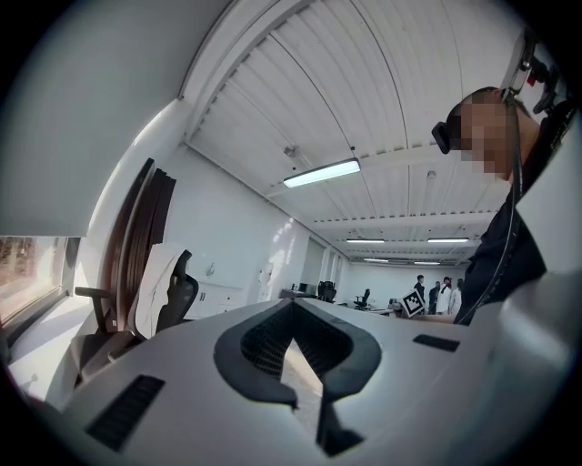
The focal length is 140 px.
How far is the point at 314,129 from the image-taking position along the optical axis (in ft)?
5.10

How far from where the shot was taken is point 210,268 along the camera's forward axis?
7.527 ft

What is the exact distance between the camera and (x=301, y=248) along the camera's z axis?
4387 mm

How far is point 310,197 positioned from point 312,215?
931 millimetres

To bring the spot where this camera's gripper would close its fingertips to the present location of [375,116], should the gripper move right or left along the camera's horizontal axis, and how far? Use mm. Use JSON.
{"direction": "right", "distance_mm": 945}

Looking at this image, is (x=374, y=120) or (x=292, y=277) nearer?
(x=374, y=120)

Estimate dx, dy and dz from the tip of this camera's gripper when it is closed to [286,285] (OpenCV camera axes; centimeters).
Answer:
(-13.6, 146.5, 371.6)

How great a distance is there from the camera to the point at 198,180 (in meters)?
2.15

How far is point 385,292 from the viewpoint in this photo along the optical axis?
4515 millimetres

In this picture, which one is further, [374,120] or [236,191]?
[236,191]

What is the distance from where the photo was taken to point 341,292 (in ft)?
16.39

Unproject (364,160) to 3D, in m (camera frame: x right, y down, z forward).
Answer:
(1.052, -1.042, 1.734)

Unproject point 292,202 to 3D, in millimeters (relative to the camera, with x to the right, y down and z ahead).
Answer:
(26, -786, 3550)

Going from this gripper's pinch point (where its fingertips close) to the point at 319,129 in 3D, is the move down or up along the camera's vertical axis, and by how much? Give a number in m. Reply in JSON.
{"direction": "up", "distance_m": 1.392}

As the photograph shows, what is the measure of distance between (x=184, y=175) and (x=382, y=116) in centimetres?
301.5

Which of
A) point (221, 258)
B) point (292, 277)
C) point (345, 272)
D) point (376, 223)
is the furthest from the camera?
point (345, 272)

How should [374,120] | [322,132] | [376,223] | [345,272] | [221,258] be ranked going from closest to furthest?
1. [374,120]
2. [322,132]
3. [221,258]
4. [376,223]
5. [345,272]

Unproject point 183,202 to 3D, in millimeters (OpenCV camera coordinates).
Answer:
(-1821, -508, 1959)

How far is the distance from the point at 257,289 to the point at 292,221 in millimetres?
2165

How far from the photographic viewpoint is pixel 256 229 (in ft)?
10.26

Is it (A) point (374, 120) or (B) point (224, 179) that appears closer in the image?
(A) point (374, 120)

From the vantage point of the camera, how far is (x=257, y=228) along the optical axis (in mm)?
3140

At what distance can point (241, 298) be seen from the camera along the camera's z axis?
8.988ft

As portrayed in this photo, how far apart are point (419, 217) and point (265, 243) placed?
376.9cm

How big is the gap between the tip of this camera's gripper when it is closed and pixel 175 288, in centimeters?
92.4

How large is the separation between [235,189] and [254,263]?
65.60 inches

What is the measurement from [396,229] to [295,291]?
3.38m
